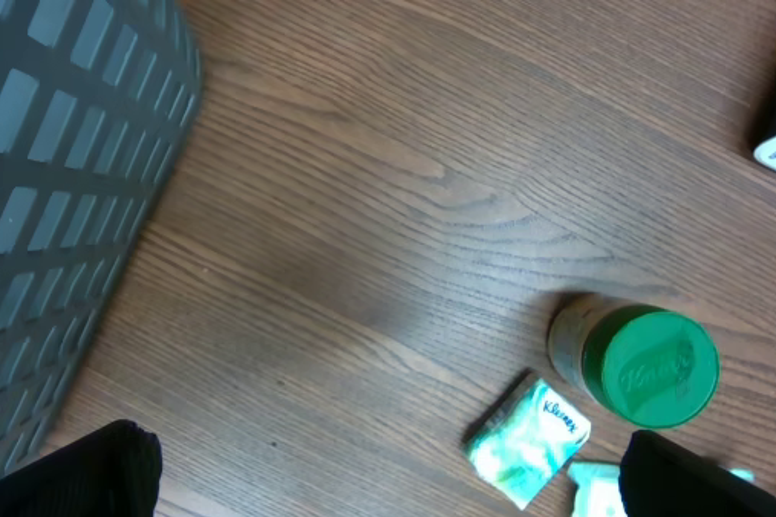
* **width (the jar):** 6.1 centimetres
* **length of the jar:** 9.8 centimetres
